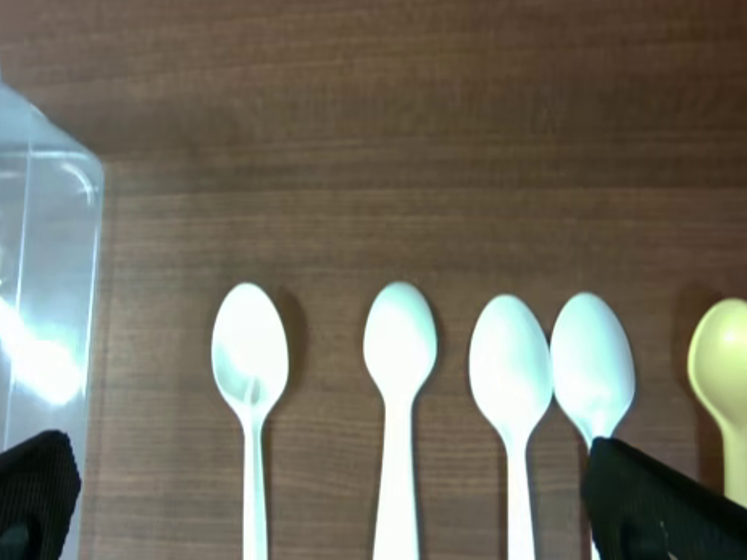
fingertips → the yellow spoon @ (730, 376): 0.22 meters
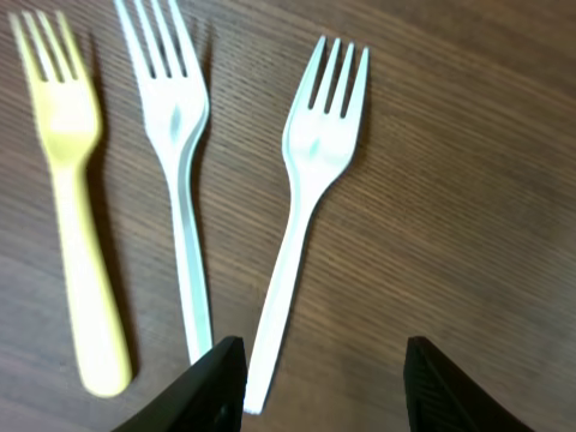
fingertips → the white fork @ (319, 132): 0.08 meters
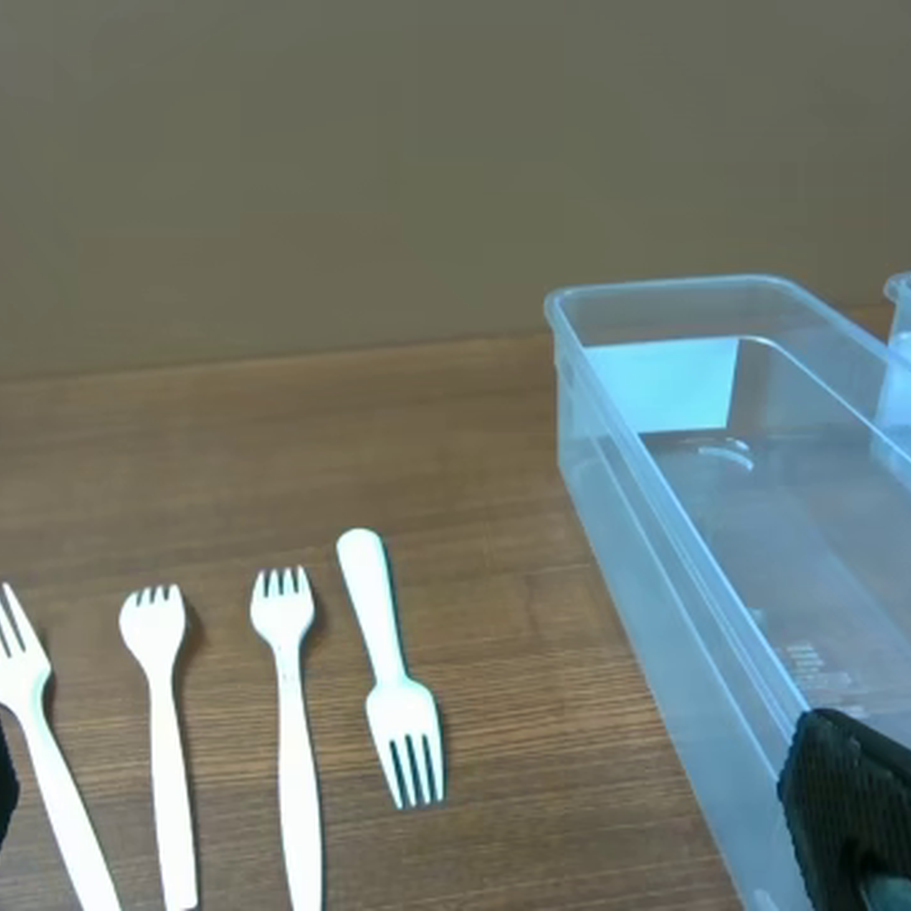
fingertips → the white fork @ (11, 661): 0.31 meters
